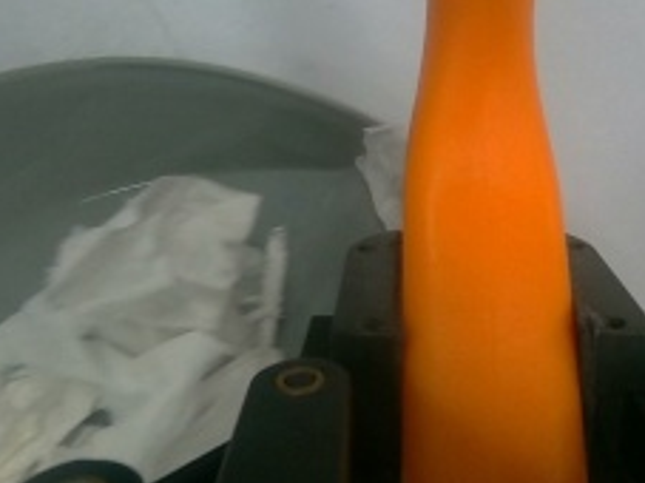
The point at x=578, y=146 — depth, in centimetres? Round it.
Looks like 15 cm.
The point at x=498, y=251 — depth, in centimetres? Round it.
Looks like 8 cm.
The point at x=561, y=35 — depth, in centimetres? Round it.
Looks like 16 cm.
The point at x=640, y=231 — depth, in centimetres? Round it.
Looks like 14 cm.
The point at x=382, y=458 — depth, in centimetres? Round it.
Looks like 8 cm.
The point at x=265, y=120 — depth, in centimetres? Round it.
Looks like 16 cm.
